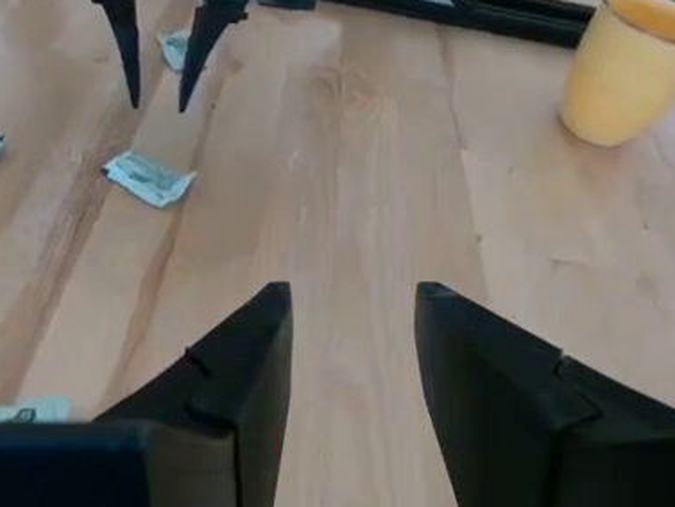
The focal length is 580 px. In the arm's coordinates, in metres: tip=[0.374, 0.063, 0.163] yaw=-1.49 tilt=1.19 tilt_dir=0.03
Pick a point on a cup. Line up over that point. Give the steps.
Cup: at (647, 43)
Where the gripper would land: below the image
Offset right in the image ≈ 0.249 m
Offset up in the image ≈ 0.314 m
Image right, in the arm's axes = (cos(yaw), sin(yaw)) = (cos(-1.49), sin(-1.49)) = (0.081, -0.997)
Image up, in the arm's axes = (-sin(yaw), cos(yaw)) = (0.997, 0.081)
Move = offset right · image right + offset up · image up = 0.249 · (0.081, -0.997) + 0.314 · (0.997, 0.081) = (0.333, -0.223) m
Target = tip + move = (0.374, 0.063) + (0.333, -0.223) = (0.707, -0.160) m
Distance to move = √(0.333² + (-0.223)²) = 0.401 m
Lined up already (within 0.02 m)? 0.401 ≥ 0.02, so no
